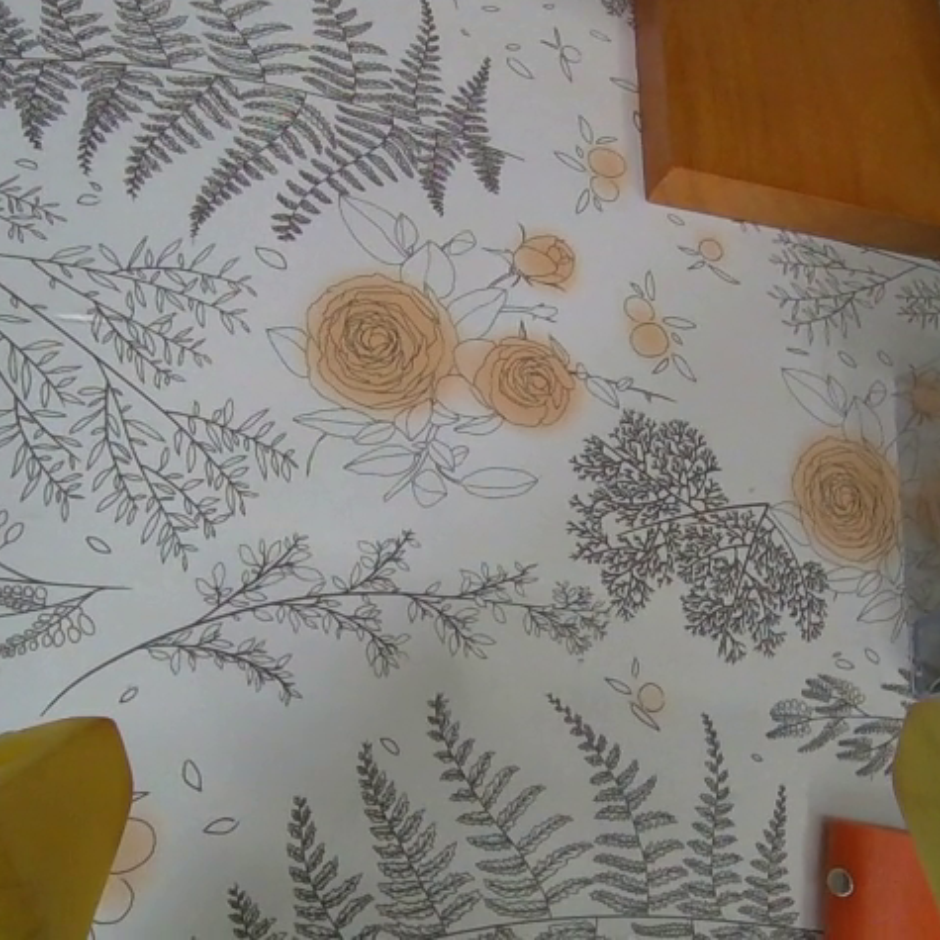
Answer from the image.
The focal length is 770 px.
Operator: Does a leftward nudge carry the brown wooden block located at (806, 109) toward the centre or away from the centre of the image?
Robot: toward the centre
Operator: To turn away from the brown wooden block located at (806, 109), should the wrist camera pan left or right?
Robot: left
